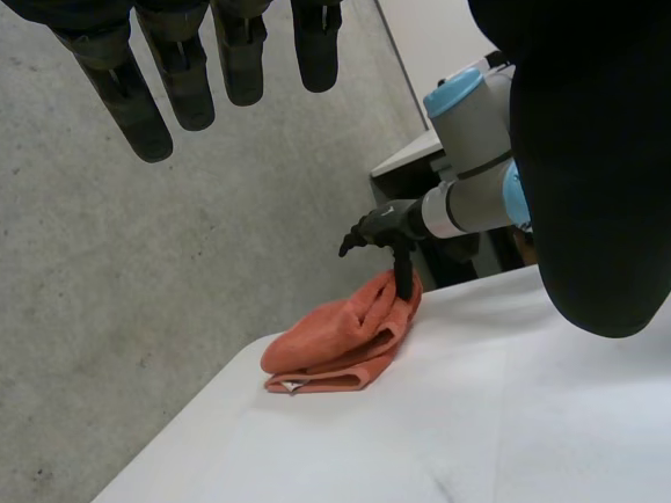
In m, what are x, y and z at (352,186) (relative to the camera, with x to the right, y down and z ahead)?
(0.061, -0.228, 1.595)

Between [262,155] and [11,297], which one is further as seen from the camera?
[262,155]

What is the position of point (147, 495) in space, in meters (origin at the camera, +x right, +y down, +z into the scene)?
(-0.231, 0.301, 0.546)

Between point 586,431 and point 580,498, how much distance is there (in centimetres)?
6.3

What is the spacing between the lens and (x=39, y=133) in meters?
0.692

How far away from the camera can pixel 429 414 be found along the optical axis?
450mm

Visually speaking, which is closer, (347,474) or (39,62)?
(347,474)

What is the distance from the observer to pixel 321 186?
140.6cm

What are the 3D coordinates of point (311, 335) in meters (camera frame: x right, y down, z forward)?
(-0.034, 0.117, 0.632)

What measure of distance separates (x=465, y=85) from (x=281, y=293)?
0.728 metres

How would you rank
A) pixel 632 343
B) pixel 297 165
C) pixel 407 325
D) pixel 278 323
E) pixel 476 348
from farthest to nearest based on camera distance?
pixel 297 165, pixel 278 323, pixel 407 325, pixel 476 348, pixel 632 343

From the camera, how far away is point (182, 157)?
0.938 m

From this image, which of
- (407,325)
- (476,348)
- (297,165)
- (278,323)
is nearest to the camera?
(476,348)

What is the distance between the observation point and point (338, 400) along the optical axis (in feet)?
1.809

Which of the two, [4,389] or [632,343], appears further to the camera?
[4,389]

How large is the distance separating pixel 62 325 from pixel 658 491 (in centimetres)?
69.2

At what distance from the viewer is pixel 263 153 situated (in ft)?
3.913

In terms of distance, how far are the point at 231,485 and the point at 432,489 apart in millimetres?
239

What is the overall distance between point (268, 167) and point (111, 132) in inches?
17.46

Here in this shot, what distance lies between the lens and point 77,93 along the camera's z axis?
77.0cm

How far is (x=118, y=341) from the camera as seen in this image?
70.2cm

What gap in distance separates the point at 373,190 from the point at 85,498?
1376 mm

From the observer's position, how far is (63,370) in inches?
24.41
